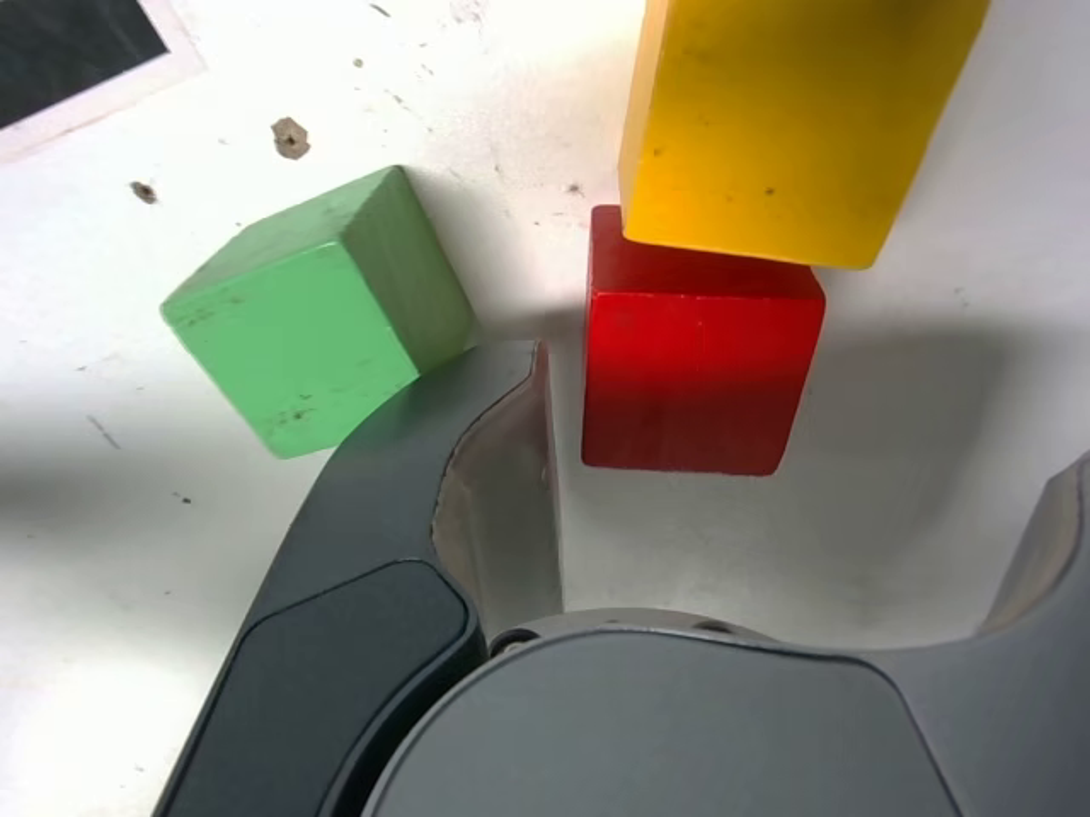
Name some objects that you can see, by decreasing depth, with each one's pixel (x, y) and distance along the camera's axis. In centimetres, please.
- red block: [697, 361], 11.8 cm
- green block: [324, 308], 11.4 cm
- yellow block: [799, 131], 9.4 cm

